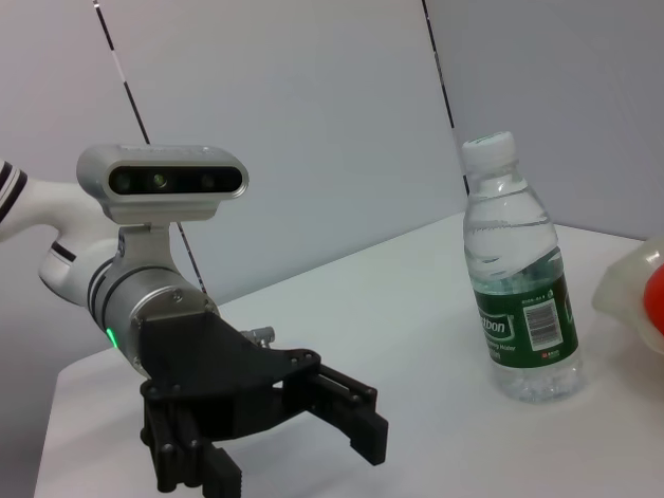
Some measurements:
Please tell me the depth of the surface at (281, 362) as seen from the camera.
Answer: The surface at (281, 362) sits about 330 millimeters away.
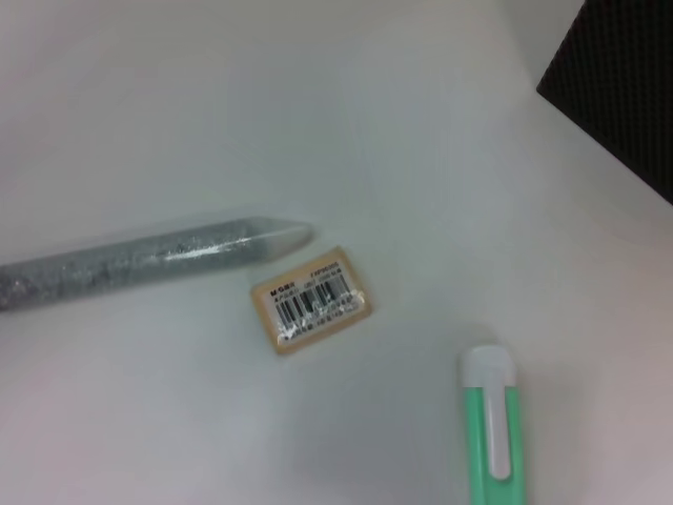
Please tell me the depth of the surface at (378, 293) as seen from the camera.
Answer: The surface at (378, 293) sits about 200 millimeters away.
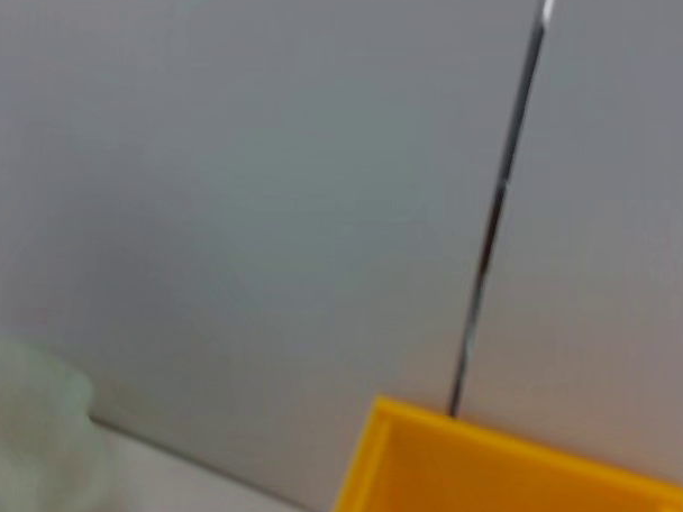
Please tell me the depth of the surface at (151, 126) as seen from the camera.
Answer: The surface at (151, 126) sits about 309 millimeters away.
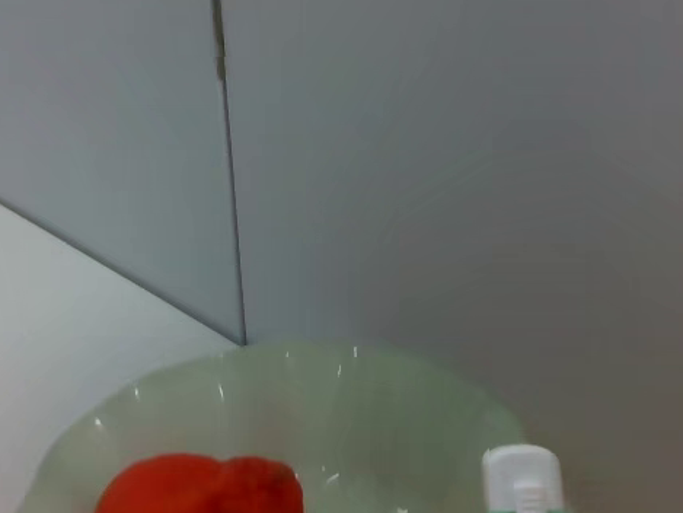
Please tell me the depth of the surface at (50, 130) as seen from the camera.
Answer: The surface at (50, 130) sits about 577 millimeters away.
